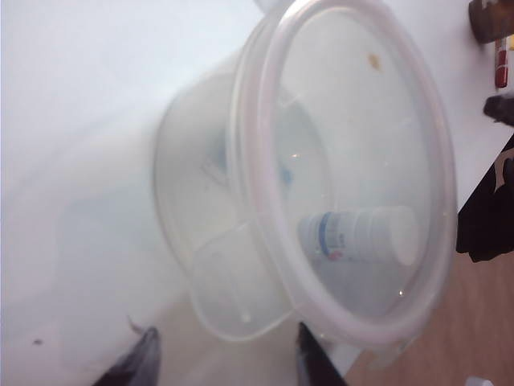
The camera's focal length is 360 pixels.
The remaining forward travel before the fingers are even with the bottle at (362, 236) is 99 millimetres.
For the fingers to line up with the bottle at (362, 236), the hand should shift 62 millimetres to the right.
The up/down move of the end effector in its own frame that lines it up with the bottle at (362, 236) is 37 millimetres down.
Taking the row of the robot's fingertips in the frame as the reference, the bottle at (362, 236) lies above it.
